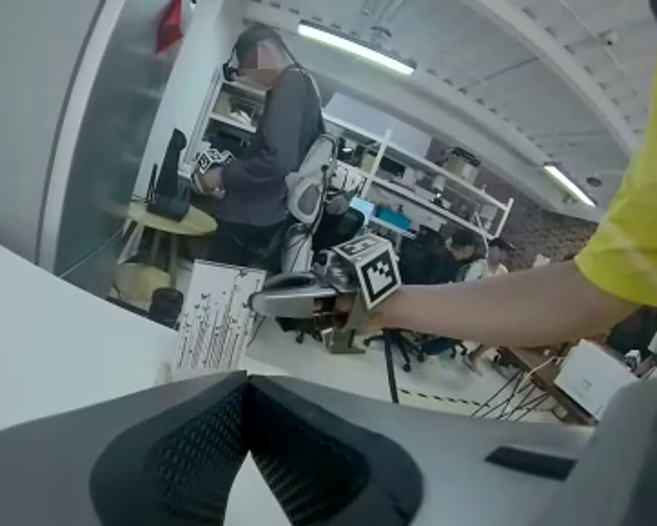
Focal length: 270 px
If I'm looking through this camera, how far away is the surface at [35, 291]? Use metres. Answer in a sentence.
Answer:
The camera is separated from the surface at [35, 291] by 0.29 metres.
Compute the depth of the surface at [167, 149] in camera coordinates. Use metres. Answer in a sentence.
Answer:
From the viewpoint of this photo, the surface at [167, 149] is 1.80 metres away.
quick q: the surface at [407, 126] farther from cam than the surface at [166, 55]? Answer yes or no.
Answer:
yes
